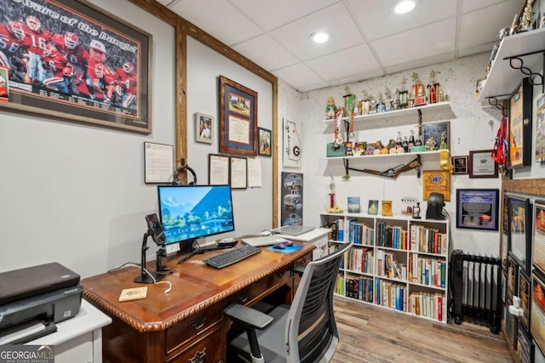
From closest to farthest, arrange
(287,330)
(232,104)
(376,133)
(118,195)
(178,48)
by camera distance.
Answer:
1. (287,330)
2. (118,195)
3. (178,48)
4. (232,104)
5. (376,133)

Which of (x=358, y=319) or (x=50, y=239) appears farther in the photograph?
(x=358, y=319)

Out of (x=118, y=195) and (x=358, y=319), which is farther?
(x=358, y=319)

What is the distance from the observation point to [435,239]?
101 inches

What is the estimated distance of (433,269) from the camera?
2580 millimetres

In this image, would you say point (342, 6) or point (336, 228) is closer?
point (342, 6)

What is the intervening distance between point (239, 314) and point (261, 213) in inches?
67.3

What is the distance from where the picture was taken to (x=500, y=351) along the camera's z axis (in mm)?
2053

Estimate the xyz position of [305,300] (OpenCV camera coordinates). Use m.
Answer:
(0.15, 0.53, 1.14)

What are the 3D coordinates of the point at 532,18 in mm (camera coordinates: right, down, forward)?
(1522, -957, 1500)

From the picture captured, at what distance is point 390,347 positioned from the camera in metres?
2.13

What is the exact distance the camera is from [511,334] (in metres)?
1.96

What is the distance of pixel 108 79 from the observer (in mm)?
1542

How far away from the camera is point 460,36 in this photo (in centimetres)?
223

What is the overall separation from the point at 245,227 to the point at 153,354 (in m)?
1.68

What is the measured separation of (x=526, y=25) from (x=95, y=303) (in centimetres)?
269

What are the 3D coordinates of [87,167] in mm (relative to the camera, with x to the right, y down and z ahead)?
(-1055, -78, 1460)

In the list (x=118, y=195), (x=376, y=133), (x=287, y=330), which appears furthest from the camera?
(x=376, y=133)

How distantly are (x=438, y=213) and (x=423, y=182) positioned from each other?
0.42 metres

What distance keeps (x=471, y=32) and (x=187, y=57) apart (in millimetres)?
2381

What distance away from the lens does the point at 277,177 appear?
10.1 feet

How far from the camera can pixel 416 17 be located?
1.96m

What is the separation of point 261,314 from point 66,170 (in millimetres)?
1266
